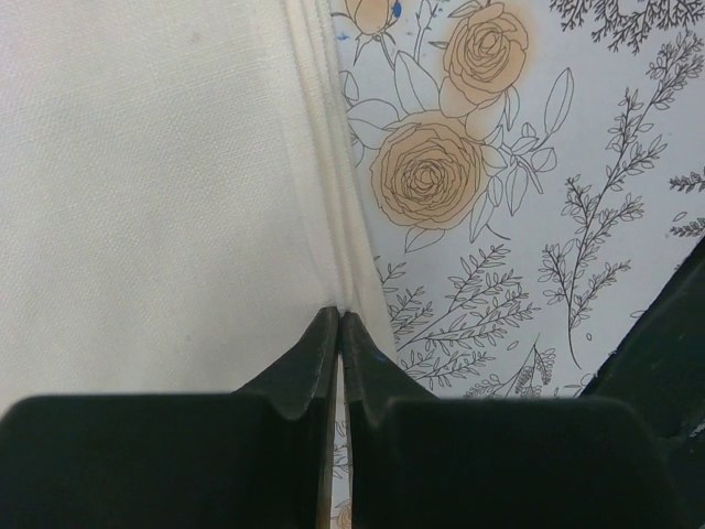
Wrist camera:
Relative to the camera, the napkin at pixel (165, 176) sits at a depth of 137 mm.
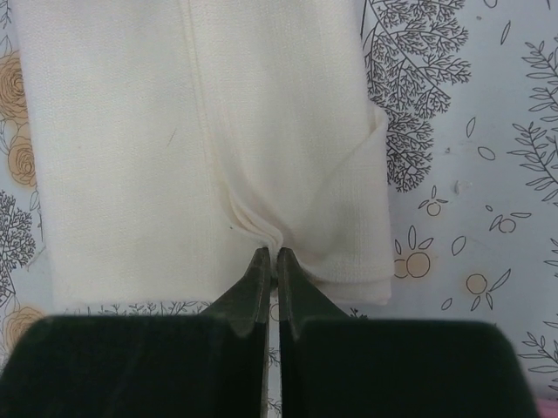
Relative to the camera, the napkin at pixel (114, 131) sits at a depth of 170 mm.
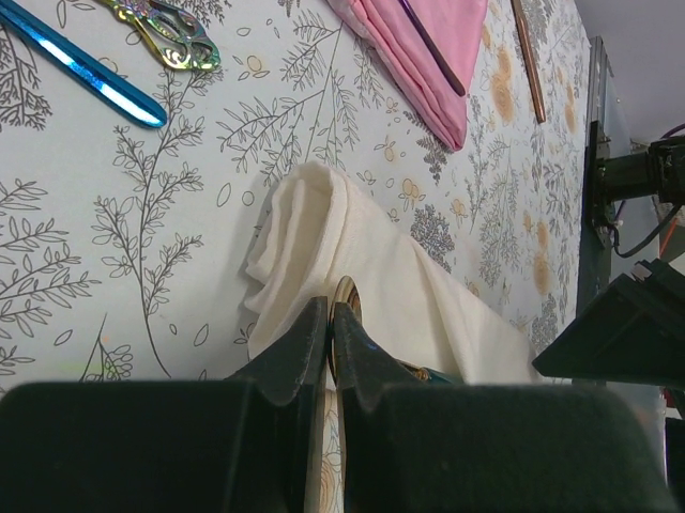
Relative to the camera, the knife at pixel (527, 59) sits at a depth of 437 mm.
